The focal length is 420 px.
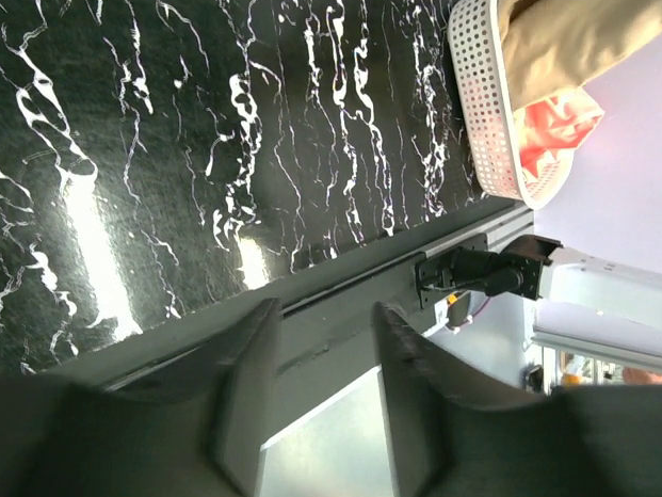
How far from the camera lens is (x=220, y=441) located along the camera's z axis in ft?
0.24

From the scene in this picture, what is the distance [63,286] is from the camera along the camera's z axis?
1.002ft

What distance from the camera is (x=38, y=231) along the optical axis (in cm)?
29.3

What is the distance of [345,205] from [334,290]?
4.04 inches

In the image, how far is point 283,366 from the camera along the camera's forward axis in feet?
1.47

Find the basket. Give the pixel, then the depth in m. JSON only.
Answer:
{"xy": [480, 99], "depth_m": 0.601}

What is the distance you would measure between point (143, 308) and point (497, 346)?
67.5cm

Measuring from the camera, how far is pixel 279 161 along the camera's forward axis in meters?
0.43

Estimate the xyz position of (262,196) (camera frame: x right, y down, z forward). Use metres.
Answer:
(-0.068, -0.052, 0.418)

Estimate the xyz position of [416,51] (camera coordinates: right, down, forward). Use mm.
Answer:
(116, -267, 563)

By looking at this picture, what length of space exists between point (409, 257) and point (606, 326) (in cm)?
49.3

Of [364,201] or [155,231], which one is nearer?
[155,231]

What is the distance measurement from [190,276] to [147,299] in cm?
4.1

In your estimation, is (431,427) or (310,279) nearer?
(431,427)

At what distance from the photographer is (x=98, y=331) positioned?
1.063 ft

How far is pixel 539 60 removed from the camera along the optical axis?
1.816 ft

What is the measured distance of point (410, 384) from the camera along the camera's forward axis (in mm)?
83
